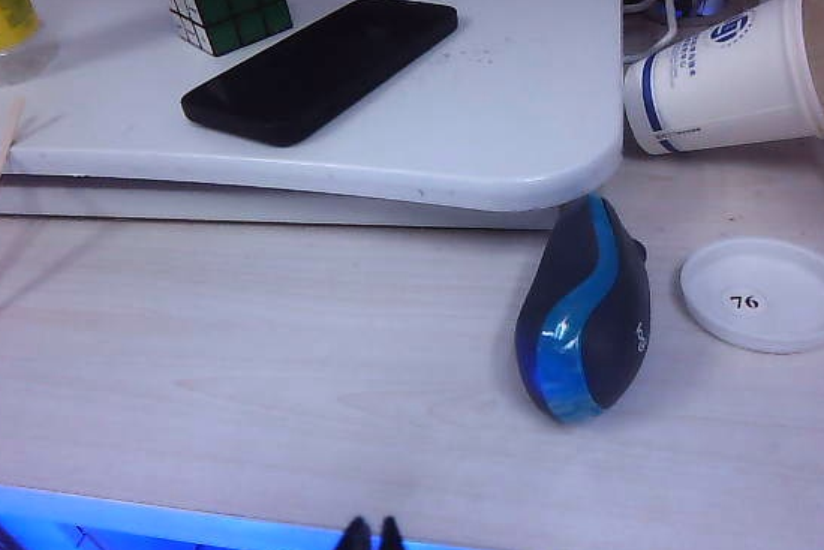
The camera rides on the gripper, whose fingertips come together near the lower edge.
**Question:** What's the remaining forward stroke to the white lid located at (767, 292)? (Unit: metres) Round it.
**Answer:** Approximately 0.17 metres.

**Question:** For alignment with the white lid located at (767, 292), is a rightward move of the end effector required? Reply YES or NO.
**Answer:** YES.

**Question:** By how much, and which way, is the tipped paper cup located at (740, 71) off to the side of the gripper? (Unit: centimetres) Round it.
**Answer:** Right: 14 centimetres.

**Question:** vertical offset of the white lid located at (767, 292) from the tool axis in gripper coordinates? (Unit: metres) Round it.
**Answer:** Down: 0.05 metres.

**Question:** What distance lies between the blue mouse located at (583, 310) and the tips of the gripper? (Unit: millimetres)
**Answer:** Approximately 131 millimetres.

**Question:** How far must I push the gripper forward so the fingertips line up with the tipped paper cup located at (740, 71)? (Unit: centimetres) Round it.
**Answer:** Approximately 23 centimetres.

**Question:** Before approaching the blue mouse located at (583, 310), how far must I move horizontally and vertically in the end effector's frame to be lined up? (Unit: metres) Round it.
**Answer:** Right: 0.06 metres, then down: 0.02 metres.

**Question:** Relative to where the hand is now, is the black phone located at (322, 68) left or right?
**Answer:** Left.

